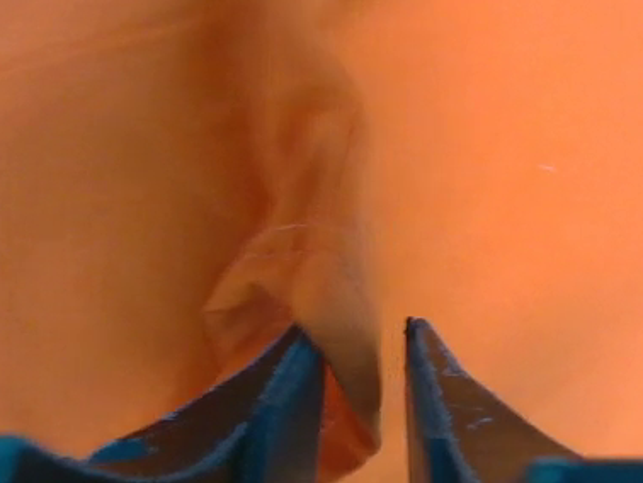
Operator: Give me the direct distance from point (x=344, y=21) to point (x=482, y=284). Give it in inches.
Robot: 3.4in
Operator: Is point (x=344, y=21) nearer the camera than point (x=604, y=114), or is it the reverse?
Robot: point (x=344, y=21)
Operator: Depth of point (x=135, y=26) from the viewer (inches)?
Robot: 5.5in
Operator: How far from the camera would you say point (x=482, y=284) is (inches)?
Robot: 7.6in
Operator: What's the straight distance from point (x=84, y=2) over to point (x=240, y=99) (inches)?
Robot: 1.4in
Operator: Point (x=84, y=2) — depth (inches)?
Robot: 5.4in
Operator: How far apart are point (x=604, y=114) and point (x=587, y=344) in real space, point to point (inches)?
Robot: 3.1in
